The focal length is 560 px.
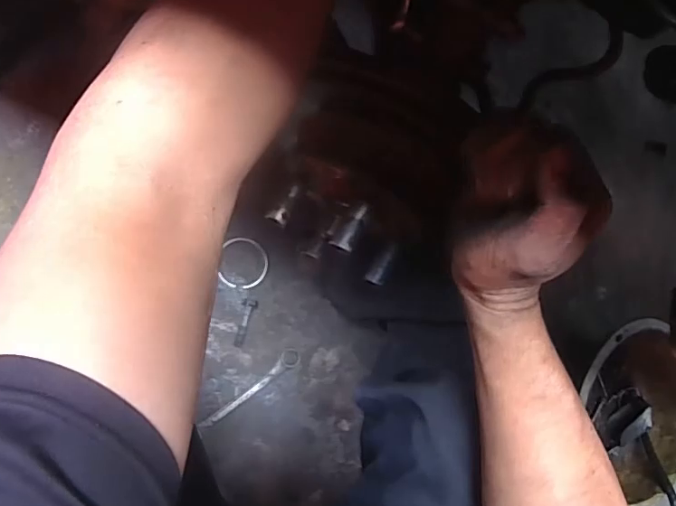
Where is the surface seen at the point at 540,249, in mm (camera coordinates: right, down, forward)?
(92, -1, 242)

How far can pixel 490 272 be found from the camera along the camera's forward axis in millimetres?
268

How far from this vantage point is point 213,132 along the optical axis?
20.9cm

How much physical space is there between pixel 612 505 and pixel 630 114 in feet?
3.101

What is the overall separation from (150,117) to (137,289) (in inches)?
2.55

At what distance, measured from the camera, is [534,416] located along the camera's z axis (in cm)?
29.7

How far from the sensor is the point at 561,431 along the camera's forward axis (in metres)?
0.299

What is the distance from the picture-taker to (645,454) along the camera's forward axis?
35.67 inches

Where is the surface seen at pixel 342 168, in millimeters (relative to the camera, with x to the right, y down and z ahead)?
(3, -68, 444)

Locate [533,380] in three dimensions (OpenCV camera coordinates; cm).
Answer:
(11.0, 7.2, 29.7)

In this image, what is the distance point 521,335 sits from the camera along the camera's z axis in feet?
0.970

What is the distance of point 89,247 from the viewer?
16.5 cm

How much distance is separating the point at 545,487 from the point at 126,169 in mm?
284

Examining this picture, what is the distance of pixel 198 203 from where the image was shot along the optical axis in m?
0.215

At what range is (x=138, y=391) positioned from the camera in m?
0.152
